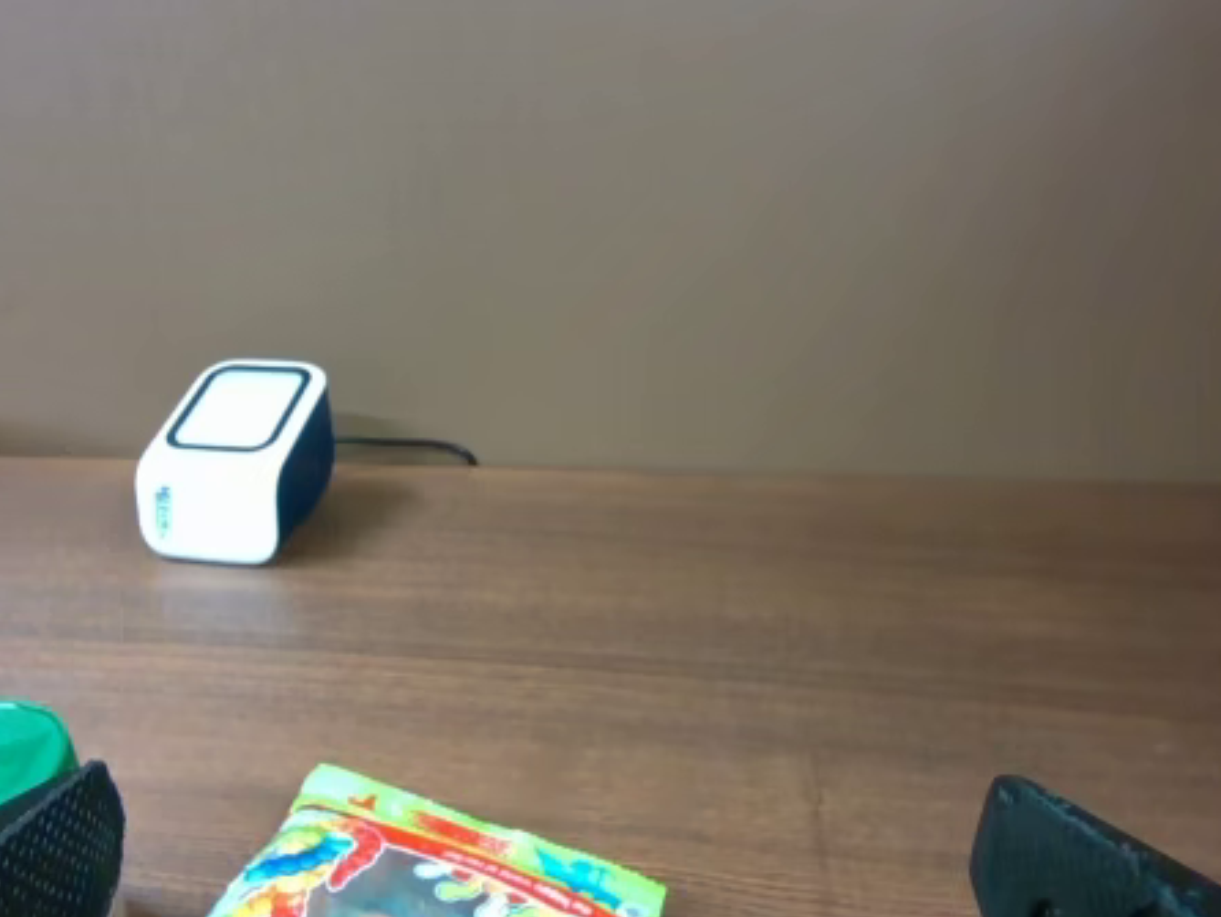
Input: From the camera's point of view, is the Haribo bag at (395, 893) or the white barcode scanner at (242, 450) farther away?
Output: white barcode scanner
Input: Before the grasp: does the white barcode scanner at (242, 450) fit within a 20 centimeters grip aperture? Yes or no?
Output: Yes
